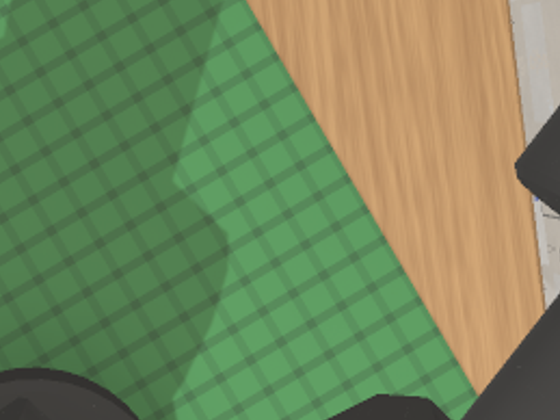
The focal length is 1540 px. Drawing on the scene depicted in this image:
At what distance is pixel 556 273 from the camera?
145.5cm

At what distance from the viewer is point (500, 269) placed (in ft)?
2.125

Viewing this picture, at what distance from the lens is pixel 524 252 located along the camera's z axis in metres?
0.649

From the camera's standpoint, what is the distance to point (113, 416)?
58.7 centimetres
